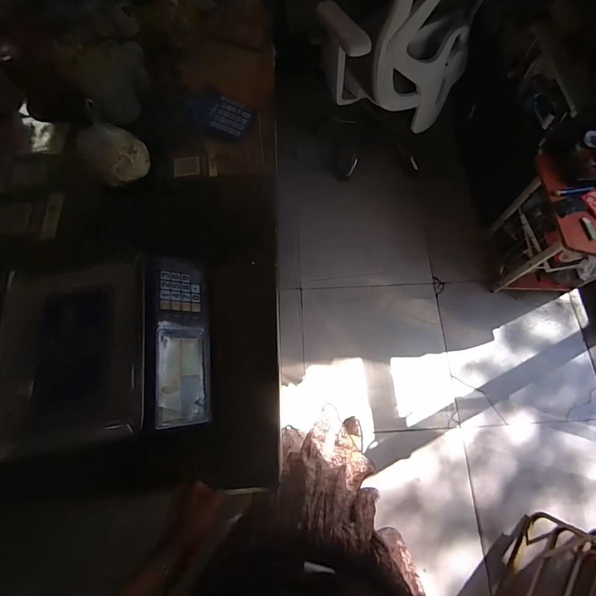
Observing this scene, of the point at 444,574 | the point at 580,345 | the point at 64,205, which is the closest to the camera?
the point at 64,205

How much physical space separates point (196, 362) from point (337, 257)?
3.469 feet

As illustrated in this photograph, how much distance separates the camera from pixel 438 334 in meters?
1.434

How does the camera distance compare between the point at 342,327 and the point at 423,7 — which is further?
the point at 342,327

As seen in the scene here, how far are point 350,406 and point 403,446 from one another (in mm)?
242

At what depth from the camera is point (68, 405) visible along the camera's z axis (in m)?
0.594

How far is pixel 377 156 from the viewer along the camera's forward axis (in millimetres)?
1624

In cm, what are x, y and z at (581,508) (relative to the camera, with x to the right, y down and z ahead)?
(101.4, 74.7, 122.4)

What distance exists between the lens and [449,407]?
1.342m

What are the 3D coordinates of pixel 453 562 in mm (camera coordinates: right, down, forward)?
(531, 894, 1205)

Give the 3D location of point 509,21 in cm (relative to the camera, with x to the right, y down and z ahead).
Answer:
(81.6, -106.4, 122.2)

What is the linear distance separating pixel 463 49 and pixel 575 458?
1560 mm

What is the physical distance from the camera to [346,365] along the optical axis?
1426 mm

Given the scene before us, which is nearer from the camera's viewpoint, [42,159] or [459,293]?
[42,159]

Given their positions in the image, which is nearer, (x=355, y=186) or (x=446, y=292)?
(x=446, y=292)

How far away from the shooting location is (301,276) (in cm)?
155.2

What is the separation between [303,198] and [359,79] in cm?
56.0

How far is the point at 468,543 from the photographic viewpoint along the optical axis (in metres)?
1.219

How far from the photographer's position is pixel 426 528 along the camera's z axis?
1.236 metres

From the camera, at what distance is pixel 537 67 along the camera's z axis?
3.705ft

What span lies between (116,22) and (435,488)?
1.805 meters

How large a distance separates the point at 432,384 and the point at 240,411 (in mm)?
881

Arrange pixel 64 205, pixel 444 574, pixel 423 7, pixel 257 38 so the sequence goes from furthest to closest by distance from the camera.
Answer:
pixel 444 574, pixel 257 38, pixel 423 7, pixel 64 205
